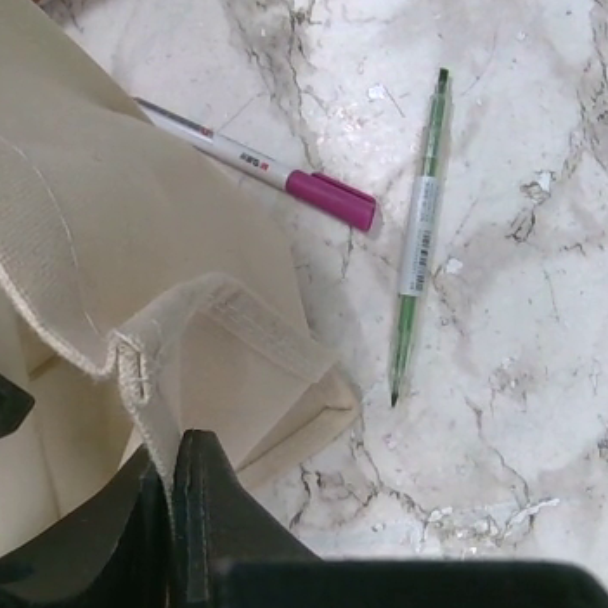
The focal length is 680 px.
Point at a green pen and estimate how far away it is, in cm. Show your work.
Location: (423, 201)
Endpoints: (391, 404), (447, 71)
Size in the image = sqrt((447 - 391)^2 + (404 - 71)^2) = 338 px
Physical size ≈ 13.8 cm
Depth = focal length * physical size / size in the image = 680 * 13.8 / 338 = 27.8 cm
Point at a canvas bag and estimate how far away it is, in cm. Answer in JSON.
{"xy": [51, 219], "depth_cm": 14.1}
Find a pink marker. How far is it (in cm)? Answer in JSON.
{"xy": [342, 201], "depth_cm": 28.8}
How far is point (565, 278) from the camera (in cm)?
25.8
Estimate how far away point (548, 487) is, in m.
0.260
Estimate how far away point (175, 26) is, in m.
0.333
